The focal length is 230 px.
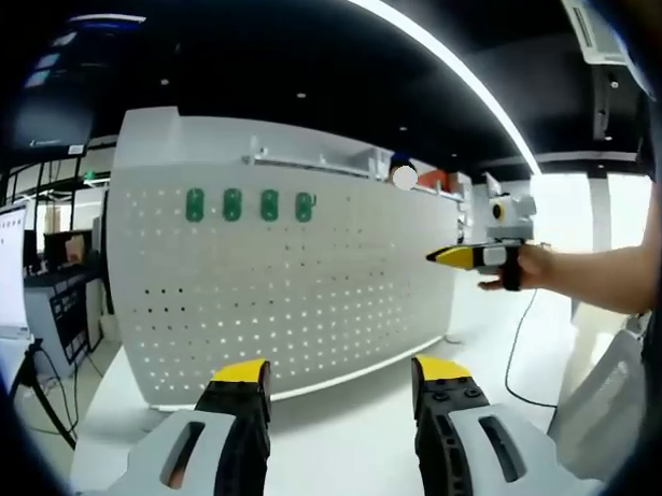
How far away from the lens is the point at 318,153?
2.949 m

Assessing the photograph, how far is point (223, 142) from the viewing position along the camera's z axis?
2.359 meters

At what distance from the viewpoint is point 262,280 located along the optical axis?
1.004 feet

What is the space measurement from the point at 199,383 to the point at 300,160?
7.863 feet

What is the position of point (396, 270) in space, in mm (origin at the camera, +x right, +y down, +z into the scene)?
(127, 43, 428)

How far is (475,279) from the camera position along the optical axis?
125.1cm

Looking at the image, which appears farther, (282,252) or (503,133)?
(503,133)

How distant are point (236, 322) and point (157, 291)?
0.121 m

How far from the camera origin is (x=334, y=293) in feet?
1.190

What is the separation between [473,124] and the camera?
2.597 meters

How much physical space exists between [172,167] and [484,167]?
5371mm

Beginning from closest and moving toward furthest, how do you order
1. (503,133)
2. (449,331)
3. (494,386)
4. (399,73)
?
1. (494,386)
2. (449,331)
3. (399,73)
4. (503,133)

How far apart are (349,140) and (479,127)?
2120mm

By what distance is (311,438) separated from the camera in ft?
0.764

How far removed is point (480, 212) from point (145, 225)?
5474 mm

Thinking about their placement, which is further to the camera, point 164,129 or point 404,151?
point 404,151

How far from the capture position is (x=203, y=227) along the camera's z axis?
0.865 ft

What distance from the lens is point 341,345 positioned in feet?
1.235

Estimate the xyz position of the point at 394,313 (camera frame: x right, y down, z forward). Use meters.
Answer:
(0.127, 0.132, 0.434)

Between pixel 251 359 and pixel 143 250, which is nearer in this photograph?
pixel 143 250

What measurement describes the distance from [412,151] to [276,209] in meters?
3.923

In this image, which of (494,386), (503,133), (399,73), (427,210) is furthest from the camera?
(503,133)

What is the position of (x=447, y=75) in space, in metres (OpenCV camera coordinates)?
(1.261, -1.922, 1.745)
